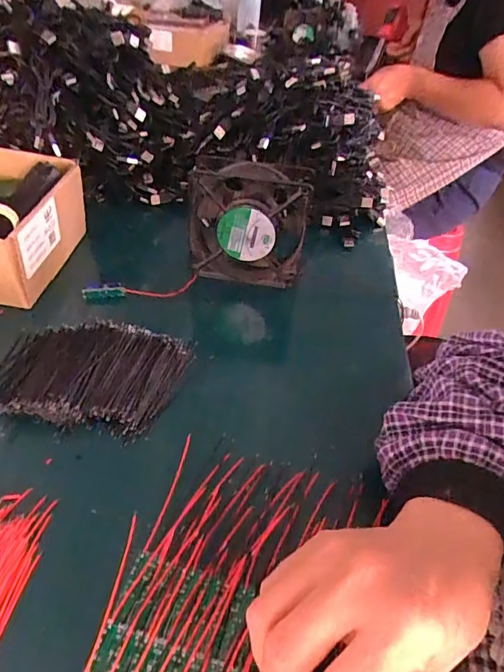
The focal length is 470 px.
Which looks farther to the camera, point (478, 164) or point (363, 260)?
point (478, 164)

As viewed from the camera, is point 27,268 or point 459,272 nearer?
point 27,268

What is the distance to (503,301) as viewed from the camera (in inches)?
71.23

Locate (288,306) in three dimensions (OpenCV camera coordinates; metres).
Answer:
(0.040, -0.033, 0.521)

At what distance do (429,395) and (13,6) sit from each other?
615mm

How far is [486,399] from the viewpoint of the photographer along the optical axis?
0.310m

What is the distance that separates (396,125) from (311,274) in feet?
2.439

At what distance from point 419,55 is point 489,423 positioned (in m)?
1.117

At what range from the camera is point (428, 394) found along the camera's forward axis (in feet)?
1.134

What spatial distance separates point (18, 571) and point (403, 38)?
49.34 inches

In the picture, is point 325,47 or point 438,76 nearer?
point 438,76

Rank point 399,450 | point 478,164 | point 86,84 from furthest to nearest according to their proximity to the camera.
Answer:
point 478,164, point 86,84, point 399,450

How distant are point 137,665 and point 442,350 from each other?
318mm

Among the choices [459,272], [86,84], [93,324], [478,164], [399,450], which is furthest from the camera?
[478,164]

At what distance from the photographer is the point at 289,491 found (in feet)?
1.055

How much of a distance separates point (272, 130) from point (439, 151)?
60.7cm

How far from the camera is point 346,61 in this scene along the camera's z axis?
1.303m

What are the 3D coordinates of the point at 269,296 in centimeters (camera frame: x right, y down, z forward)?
(1.9, -4.3, 52.4)

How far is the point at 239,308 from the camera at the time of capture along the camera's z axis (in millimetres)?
527

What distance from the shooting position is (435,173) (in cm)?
103.1

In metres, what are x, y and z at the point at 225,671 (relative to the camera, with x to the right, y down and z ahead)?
(-0.014, 0.174, 0.235)

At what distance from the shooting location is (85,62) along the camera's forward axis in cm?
54.1

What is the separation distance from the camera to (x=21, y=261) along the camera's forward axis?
42.3 centimetres
